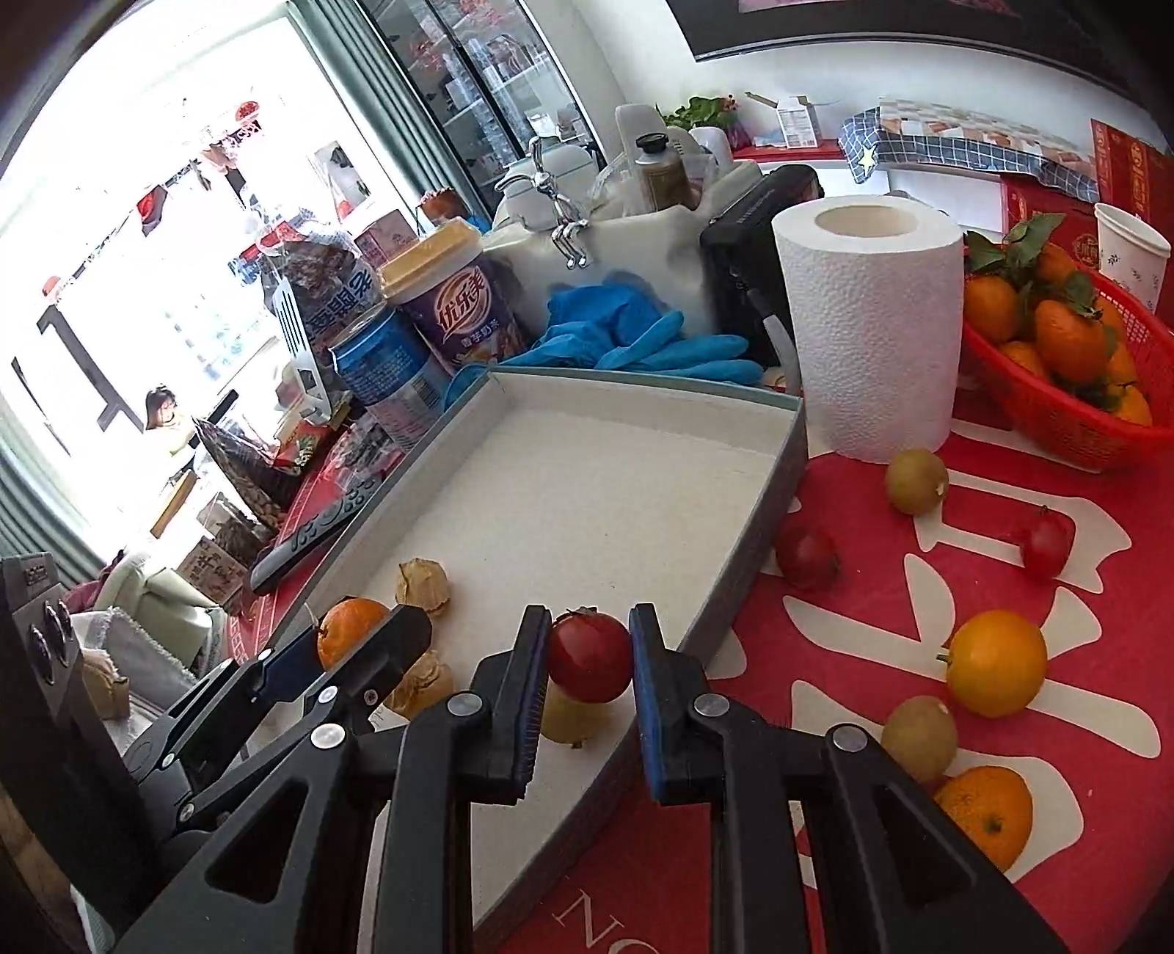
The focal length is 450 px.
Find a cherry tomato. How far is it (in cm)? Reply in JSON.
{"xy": [588, 664], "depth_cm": 10.6}
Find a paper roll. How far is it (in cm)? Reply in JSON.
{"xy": [870, 266], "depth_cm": 11.1}
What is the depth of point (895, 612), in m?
0.132
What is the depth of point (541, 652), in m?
0.100
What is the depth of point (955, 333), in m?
0.121
